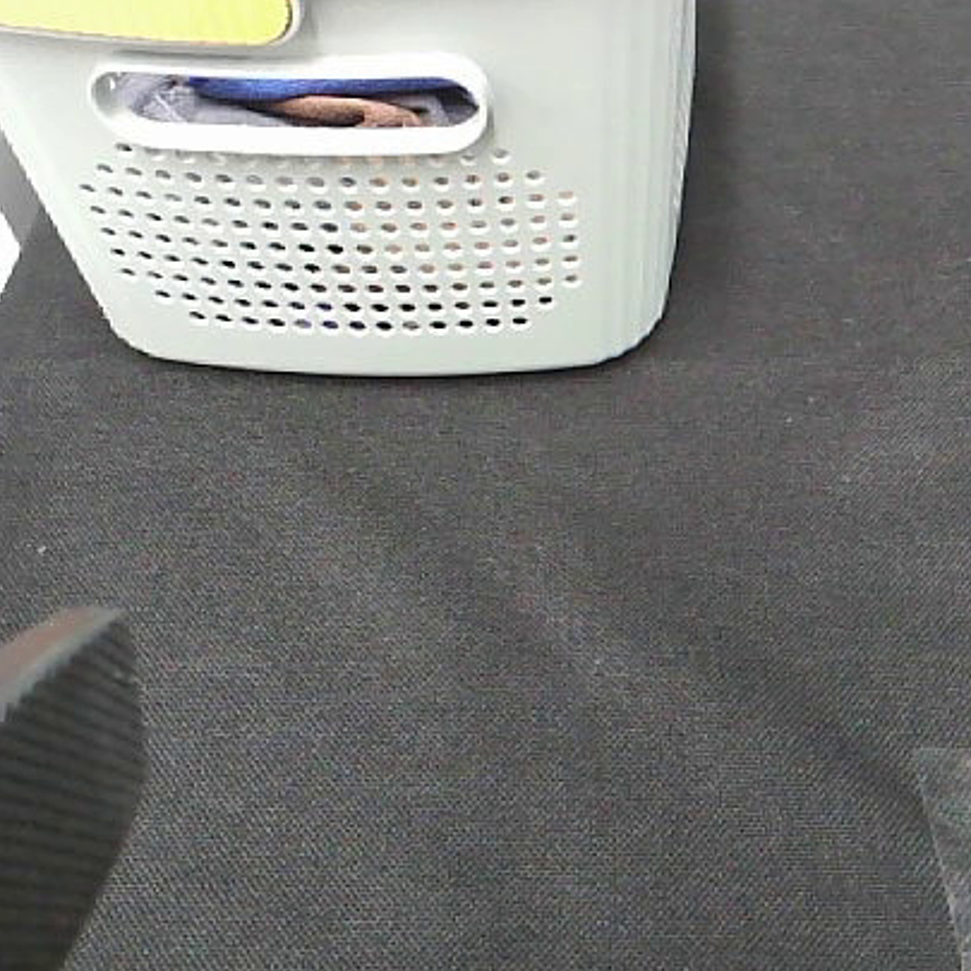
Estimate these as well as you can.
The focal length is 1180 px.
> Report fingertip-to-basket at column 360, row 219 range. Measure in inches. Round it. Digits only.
12
